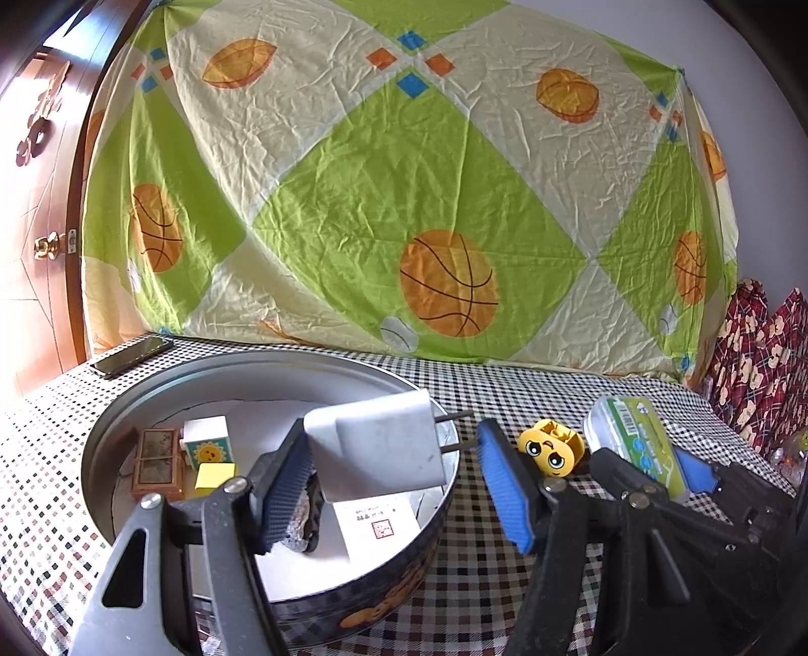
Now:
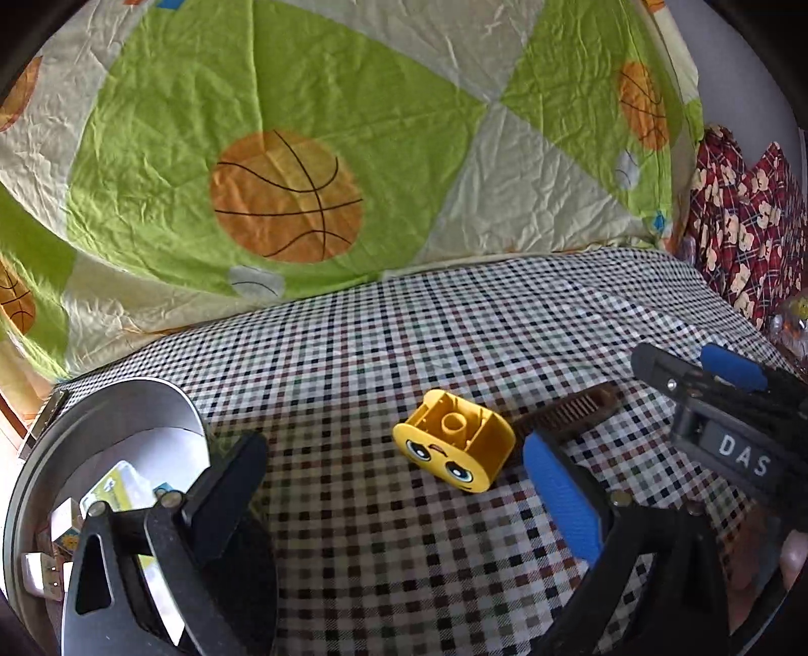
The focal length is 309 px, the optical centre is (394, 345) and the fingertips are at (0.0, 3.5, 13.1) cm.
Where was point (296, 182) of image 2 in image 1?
[461, 276]
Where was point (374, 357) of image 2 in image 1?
[489, 407]
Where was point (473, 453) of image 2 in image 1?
[571, 447]
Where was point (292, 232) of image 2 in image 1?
[447, 309]
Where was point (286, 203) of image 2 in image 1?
[450, 287]
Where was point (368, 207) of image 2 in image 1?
[499, 310]
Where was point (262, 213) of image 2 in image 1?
[432, 287]
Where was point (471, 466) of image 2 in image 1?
[568, 455]
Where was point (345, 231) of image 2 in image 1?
[479, 322]
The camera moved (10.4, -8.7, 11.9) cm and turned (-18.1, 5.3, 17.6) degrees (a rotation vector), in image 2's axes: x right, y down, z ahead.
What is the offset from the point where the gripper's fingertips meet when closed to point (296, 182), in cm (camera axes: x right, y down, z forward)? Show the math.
In image 1: (461, 276)
Lens distortion: too large to triangulate
Depth by eye ≈ 27.0 cm
Right of the camera ≈ -10.0 cm
Down from the camera ≈ -16.4 cm
From the fingertips = (right, down, depth) - fingertips = (-10.0, -16.4, 27.0) - (0.0, 3.5, 13.1) = (-10.0, -19.9, 13.9) cm
Between the fingers? no
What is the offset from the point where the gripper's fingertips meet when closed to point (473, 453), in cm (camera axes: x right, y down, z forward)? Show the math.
In image 1: (571, 447)
Lens distortion: large, but it mostly cancels out here
Corrected for the turn = (571, 447) rotated by (18.1, -5.3, -17.6) degrees = (538, 296)
Disparity in y = 296 - 453 = -157 px
Pixels from centre = 296 - 345 = -49 px
Depth = (focal length · move down - pixels from centre · move ahead) / disparity = (309 · (-8.7) - (-49) · 11.9) / (-157) = (-2688.3 - (-583.1)) / (-157) = -2105.2 / (-157) = 13.4 cm
Right of the camera ≈ 3.7 cm
Down from the camera ≈ 5.1 cm
From the fingertips = (right, down, depth) - fingertips = (3.7, 5.1, 13.4) - (0.0, 3.5, 13.1) = (3.7, 1.6, 0.3) cm
Between the fingers? maybe
